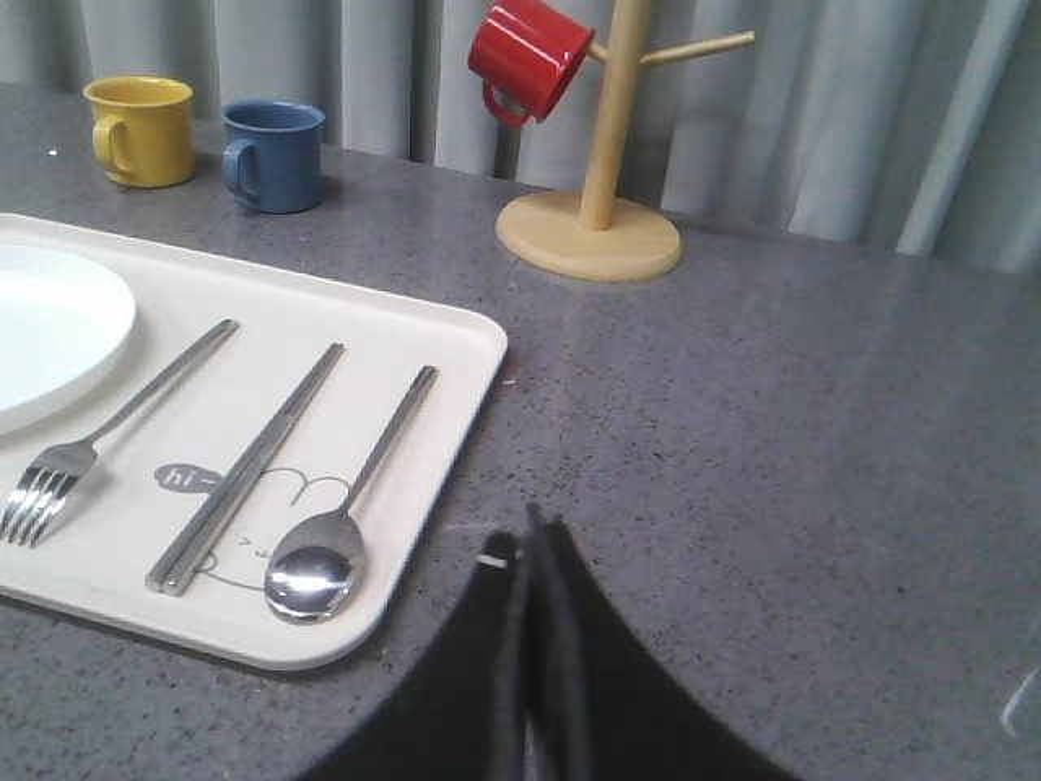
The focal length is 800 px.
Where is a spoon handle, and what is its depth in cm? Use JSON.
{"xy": [428, 373], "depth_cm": 45.4}
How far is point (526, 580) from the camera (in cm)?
9.6
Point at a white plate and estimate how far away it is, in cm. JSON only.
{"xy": [67, 309], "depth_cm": 46.4}
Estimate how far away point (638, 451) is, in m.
0.422
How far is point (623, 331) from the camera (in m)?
0.526
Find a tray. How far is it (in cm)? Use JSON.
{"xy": [160, 462], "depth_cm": 37.4}
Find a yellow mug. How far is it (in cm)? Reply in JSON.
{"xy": [142, 113], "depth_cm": 60.5}
